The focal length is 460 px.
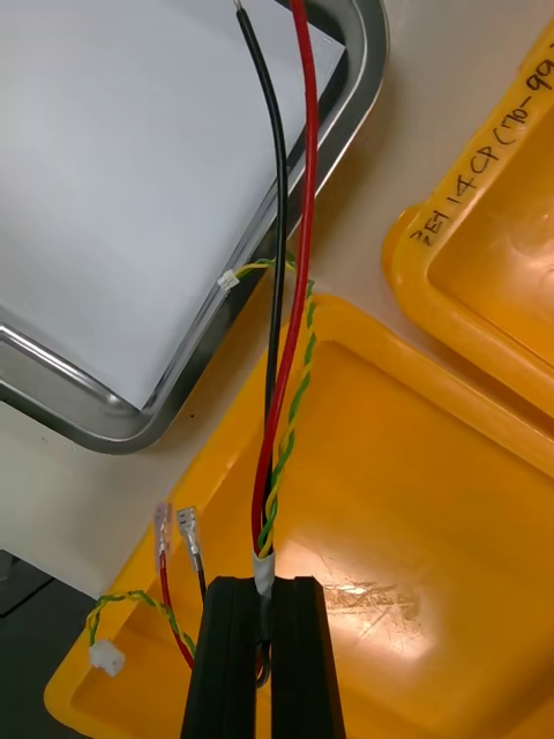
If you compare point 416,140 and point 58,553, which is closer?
point 416,140

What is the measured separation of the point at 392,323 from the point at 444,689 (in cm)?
28.5

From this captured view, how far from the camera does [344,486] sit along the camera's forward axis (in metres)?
0.28

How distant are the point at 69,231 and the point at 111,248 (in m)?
0.02

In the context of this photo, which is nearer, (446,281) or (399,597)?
(446,281)

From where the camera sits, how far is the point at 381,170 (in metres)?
0.23

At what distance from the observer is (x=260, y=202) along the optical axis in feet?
0.76

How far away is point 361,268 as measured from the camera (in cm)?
24.4

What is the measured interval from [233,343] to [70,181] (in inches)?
4.74

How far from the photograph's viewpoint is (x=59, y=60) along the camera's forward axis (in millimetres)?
218

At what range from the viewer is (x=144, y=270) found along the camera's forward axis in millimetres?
248

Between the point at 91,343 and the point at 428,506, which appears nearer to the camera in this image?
the point at 91,343

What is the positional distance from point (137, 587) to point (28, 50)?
274 mm

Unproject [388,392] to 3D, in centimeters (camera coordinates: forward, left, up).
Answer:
(26.2, -7.0, -1.3)

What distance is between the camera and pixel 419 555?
11.73 inches

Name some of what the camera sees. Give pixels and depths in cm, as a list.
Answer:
- yellow bin (438, 520): 28.8 cm

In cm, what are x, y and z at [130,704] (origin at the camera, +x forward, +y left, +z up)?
(29.6, 9.0, -22.1)

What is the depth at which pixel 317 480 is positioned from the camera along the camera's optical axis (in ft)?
0.93
